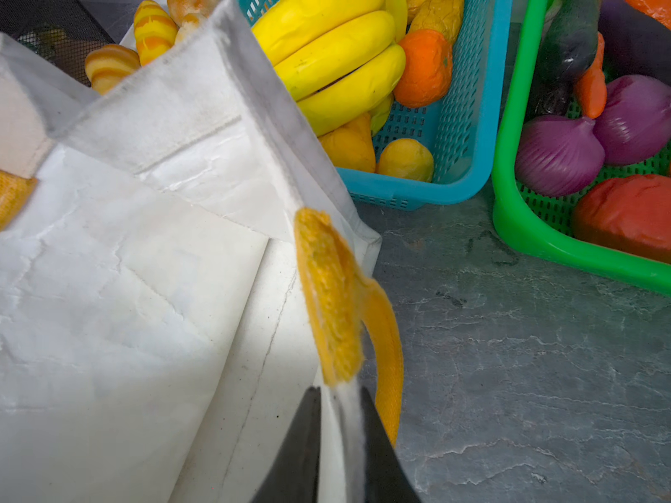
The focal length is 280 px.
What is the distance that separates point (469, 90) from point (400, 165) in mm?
80

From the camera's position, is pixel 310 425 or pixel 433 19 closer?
pixel 310 425

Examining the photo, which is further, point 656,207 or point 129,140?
point 656,207

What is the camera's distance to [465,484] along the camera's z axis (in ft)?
0.778

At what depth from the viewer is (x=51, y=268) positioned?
160 millimetres

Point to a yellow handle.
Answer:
[329,296]

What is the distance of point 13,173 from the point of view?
0.431 ft

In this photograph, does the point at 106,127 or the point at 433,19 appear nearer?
the point at 106,127

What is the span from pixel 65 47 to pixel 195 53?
48.9 cm

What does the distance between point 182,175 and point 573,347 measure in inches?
12.94

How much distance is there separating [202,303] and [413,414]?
20.2 centimetres

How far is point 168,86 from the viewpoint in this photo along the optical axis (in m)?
0.086

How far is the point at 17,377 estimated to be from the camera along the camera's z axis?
16.1 cm

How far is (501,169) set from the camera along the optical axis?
203 mm

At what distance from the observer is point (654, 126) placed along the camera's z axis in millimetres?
236

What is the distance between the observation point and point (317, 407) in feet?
0.268

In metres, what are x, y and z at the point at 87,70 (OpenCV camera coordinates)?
(-0.329, -0.226, 0.365)

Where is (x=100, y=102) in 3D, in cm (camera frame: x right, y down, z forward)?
(-7.6, -4.5, 9.0)
